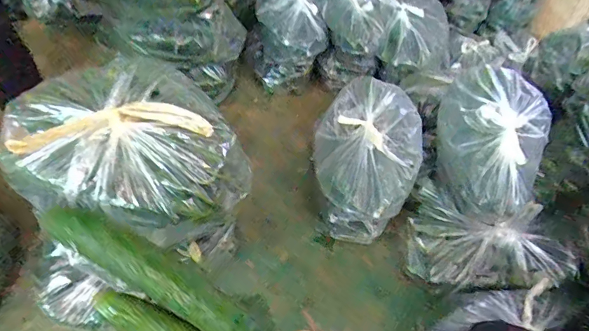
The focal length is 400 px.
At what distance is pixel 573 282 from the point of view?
814 millimetres

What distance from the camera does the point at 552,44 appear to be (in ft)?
3.607

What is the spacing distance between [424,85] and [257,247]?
0.634 m

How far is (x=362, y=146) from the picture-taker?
81.9 cm

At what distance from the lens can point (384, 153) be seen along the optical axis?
0.805 m

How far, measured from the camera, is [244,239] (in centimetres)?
85.8

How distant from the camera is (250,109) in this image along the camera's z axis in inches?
45.90

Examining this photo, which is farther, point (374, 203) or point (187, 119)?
point (374, 203)

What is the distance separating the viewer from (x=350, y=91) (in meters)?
0.887

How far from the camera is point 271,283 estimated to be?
32.88 inches

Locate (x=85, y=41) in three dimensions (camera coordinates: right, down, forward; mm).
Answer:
(-654, -389, 1249)

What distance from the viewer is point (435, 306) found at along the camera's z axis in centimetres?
77.8

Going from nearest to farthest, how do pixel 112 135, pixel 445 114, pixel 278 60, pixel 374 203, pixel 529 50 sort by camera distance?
pixel 112 135
pixel 374 203
pixel 445 114
pixel 278 60
pixel 529 50

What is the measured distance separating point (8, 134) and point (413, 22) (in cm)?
102.2

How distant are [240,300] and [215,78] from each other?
0.564 meters

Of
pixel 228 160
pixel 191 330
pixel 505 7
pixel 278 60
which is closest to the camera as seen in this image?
pixel 191 330

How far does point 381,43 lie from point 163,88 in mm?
712

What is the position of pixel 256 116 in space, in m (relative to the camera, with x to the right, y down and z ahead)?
(-0.112, -0.143, 1.169)

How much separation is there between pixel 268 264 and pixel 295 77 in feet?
1.873

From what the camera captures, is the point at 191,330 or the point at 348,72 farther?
the point at 348,72

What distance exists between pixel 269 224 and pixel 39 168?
48.1cm

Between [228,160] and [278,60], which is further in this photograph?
[278,60]

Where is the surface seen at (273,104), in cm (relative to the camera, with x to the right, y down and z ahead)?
(-6.2, -18.2, 119.7)
